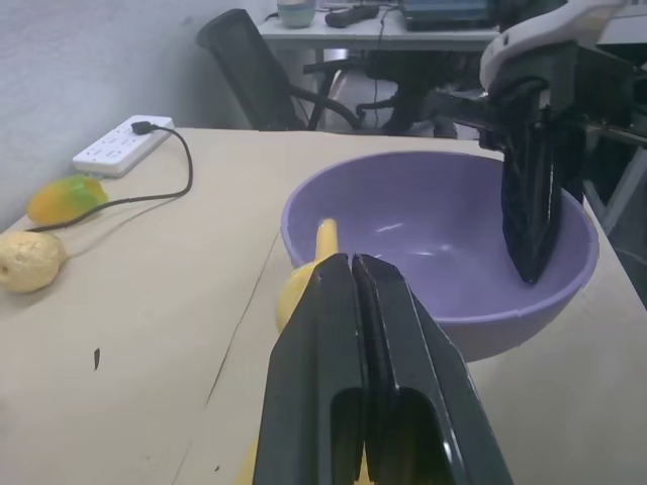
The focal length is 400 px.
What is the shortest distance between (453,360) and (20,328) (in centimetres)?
46.6

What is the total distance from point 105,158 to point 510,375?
2.021 ft

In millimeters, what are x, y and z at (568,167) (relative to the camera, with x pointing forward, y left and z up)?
(202, -125, 39)

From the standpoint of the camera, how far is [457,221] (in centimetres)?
23.6

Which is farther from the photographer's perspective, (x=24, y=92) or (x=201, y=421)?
(x=24, y=92)

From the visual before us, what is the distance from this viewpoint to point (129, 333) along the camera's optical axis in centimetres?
38.1

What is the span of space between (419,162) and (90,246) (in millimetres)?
424

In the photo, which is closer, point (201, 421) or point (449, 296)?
point (449, 296)

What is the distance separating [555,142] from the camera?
195 millimetres

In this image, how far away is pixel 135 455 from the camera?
293mm

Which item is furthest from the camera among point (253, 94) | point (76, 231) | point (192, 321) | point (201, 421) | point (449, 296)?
point (253, 94)

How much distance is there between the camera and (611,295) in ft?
1.25

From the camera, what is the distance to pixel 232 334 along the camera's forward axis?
0.37 meters

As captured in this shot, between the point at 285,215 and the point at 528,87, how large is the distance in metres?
0.14

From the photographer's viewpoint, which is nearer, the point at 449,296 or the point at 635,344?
the point at 449,296

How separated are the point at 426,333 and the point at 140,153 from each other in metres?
0.68

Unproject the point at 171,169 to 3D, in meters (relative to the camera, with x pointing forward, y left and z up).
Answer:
(0.629, 0.237, 0.117)

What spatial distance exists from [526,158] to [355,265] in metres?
0.16

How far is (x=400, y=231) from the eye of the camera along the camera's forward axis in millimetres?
247

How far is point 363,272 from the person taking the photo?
0.266 ft

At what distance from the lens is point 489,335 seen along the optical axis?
14.6cm

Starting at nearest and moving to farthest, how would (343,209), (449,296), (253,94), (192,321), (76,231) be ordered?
(449,296) → (343,209) → (192,321) → (76,231) → (253,94)

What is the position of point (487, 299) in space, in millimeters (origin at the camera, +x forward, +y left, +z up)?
(201, -84, -28)
